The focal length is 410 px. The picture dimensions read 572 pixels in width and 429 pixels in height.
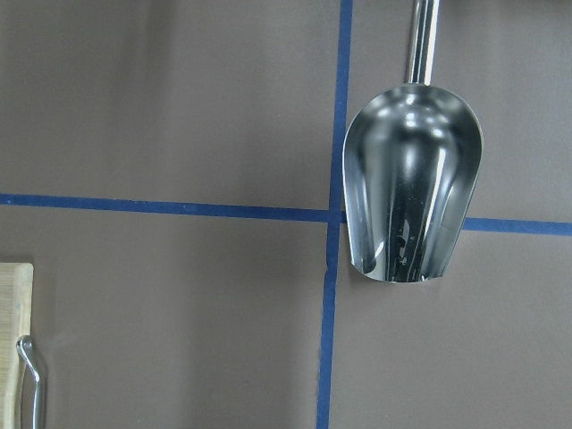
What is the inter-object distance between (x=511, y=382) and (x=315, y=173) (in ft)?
0.731

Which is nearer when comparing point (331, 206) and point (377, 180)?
point (377, 180)

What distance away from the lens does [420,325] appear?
32.6 centimetres

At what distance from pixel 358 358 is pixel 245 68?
0.848 ft

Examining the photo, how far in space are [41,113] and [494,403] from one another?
45.0 centimetres

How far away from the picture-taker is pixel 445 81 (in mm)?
335

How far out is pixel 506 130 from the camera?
0.328m

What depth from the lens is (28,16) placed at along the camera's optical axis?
377 millimetres

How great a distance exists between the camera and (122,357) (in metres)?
0.349

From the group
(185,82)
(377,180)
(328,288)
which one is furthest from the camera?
(185,82)

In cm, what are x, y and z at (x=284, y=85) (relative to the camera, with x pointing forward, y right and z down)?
(34.9, -0.2, -10.8)

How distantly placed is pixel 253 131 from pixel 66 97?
17.3 cm

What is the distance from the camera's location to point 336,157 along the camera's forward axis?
34.1 cm

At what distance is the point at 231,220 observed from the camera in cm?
34.7

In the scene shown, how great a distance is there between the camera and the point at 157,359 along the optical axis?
34.6 centimetres

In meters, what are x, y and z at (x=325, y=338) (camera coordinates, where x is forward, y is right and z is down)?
(0.333, 0.031, 0.101)

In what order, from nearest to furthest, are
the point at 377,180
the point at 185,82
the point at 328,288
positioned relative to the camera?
1. the point at 377,180
2. the point at 328,288
3. the point at 185,82

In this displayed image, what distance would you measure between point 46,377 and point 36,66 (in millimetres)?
276

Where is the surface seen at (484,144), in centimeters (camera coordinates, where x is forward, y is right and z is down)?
(32.9, 15.8, -5.5)

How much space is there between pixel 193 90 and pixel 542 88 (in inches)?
11.24

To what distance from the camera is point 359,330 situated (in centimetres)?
33.1

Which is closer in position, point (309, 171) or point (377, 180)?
point (377, 180)
